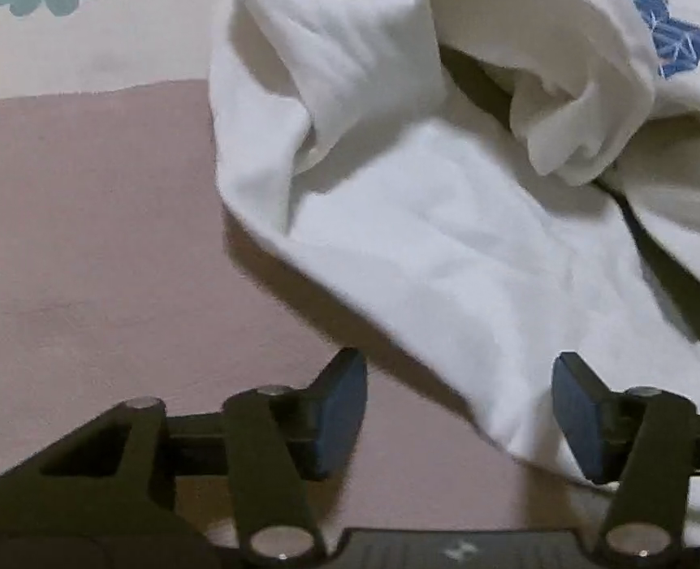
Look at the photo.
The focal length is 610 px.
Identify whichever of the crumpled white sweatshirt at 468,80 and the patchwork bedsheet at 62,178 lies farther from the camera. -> crumpled white sweatshirt
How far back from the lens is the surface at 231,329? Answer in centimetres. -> 17.3
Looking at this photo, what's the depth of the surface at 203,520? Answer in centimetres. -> 14.4
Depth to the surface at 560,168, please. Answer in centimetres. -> 21.1
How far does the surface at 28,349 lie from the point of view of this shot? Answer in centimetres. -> 15.2
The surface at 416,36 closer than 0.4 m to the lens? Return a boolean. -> true
